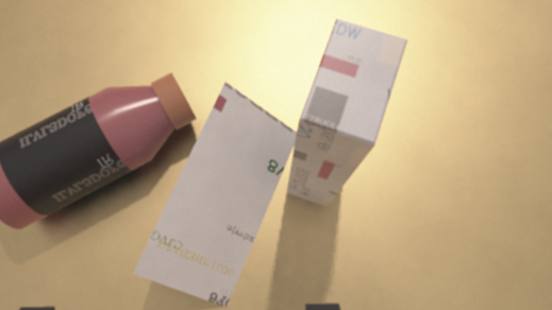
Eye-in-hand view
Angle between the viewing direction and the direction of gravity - 15 deg
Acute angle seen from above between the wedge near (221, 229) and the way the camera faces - 21 deg
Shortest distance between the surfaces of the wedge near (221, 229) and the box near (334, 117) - 0.5 centimeters
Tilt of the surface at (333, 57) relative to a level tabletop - 0 deg
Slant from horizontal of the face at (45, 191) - 52 deg
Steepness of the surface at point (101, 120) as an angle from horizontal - 4 deg
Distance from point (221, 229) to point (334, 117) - 12.4 centimeters
